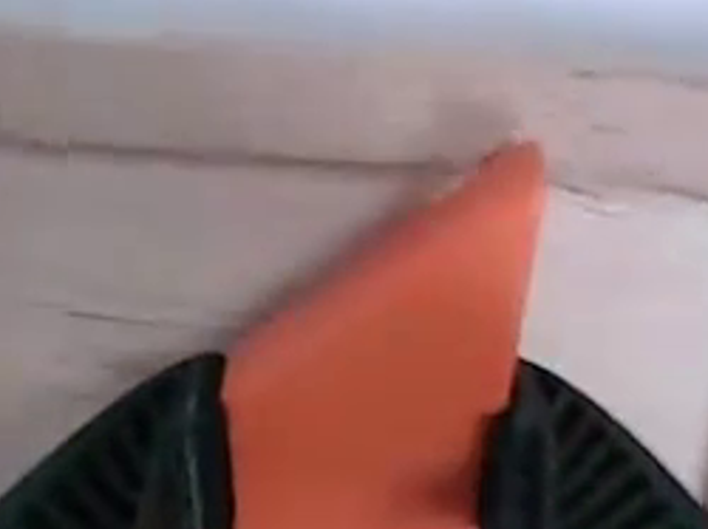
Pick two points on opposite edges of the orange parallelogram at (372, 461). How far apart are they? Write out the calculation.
Real size ≈ 2.6 cm
Opposite edges: (227, 438), (479, 478)
Size in pixels = √((479 − 227)² + (478 − 438)²) = 255 px
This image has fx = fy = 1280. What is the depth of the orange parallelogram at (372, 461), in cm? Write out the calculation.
Distance = focal length × real size ÷ size in pixels = 1280 × 2.6 ÷ 255 = 13.1 cm
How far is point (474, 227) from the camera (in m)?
0.12
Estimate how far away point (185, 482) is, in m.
0.12
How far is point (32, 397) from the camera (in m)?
0.15
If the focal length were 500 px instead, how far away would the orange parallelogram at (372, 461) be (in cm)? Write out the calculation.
Distance = focal length × real size ÷ size in pixels = 500 × 2.6 ÷ 255 = 5.1 cm
